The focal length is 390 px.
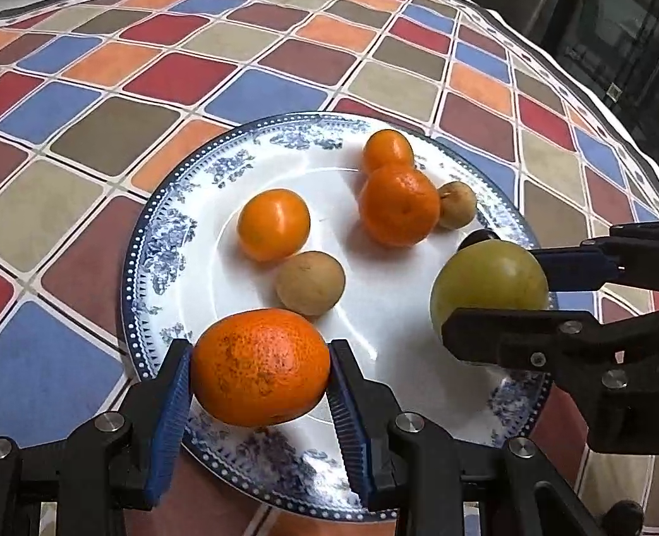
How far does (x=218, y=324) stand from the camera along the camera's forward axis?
0.103 meters

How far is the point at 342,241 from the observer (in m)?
0.193

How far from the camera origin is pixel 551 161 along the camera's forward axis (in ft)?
0.945

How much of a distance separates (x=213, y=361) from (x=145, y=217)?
10.3 centimetres

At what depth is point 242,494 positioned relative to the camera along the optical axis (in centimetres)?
12.8

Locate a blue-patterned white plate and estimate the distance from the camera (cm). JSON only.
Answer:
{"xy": [194, 175], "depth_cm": 18.7}

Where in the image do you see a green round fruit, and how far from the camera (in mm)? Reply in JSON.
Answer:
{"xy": [487, 280], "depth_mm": 134}

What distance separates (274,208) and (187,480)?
0.117 meters

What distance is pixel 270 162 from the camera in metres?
0.207

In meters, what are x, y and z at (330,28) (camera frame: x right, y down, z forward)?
(0.010, -0.236, 0.336)

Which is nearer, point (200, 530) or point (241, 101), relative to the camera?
point (200, 530)

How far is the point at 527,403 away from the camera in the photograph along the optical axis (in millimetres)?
156

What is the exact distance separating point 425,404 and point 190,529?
0.107 meters

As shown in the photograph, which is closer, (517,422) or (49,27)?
(517,422)

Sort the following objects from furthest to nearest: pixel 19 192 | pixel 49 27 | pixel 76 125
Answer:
pixel 49 27 > pixel 76 125 > pixel 19 192

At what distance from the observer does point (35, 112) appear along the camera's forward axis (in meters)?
0.210

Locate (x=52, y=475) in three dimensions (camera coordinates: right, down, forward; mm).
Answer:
(-52, 43, 54)

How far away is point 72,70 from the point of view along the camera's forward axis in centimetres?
24.3

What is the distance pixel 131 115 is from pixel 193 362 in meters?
0.200

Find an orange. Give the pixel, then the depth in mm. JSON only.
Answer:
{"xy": [259, 366], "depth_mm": 93}
